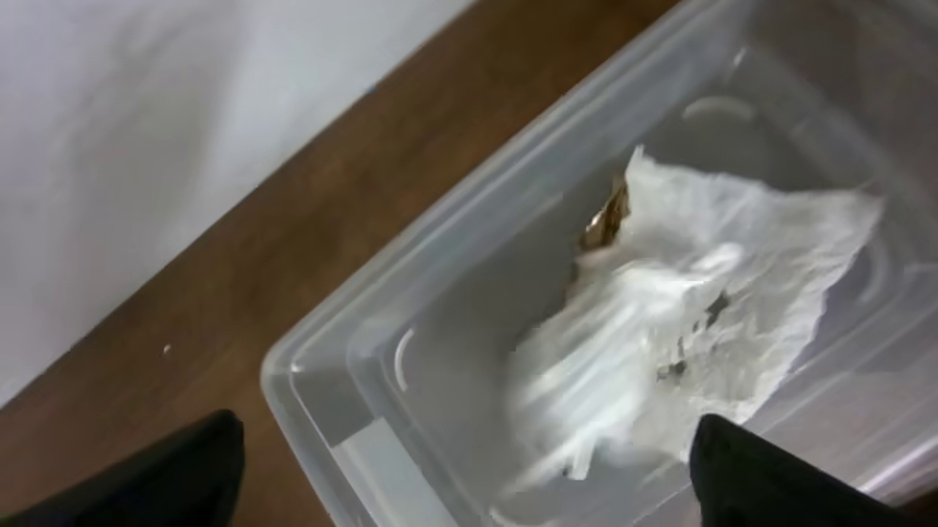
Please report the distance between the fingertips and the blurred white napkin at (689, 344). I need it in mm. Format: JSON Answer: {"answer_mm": 190}
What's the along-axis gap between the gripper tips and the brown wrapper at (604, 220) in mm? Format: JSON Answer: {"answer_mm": 199}
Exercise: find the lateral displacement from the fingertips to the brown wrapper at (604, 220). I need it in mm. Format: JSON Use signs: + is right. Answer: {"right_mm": 83}
